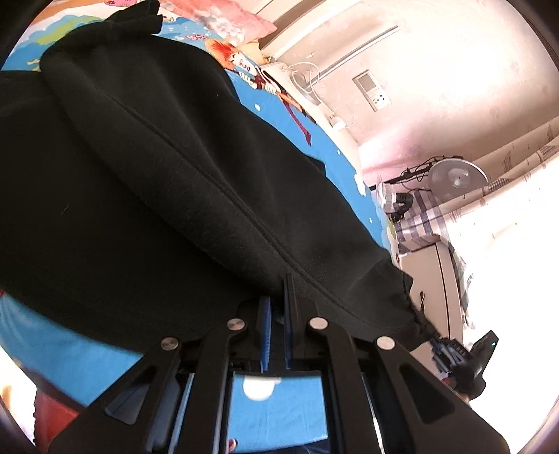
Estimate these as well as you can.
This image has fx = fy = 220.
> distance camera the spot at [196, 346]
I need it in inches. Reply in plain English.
In this image, the depth of the spot at [196, 346] is roughly 2.6 in.
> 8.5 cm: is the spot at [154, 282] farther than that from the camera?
yes
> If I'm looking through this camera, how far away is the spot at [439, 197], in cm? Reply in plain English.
From the viewpoint of this photo, the spot at [439, 197] is 74.9 cm away.
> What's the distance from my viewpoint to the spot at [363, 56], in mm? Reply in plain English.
From the lens, the spot at [363, 56] is about 593 mm away.
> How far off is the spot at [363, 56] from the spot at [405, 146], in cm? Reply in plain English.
Going straight from the spot at [405, 146] to the spot at [363, 56] covers 46.0 cm.
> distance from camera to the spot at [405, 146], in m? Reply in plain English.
The spot at [405, 146] sits 0.835 m from the camera.
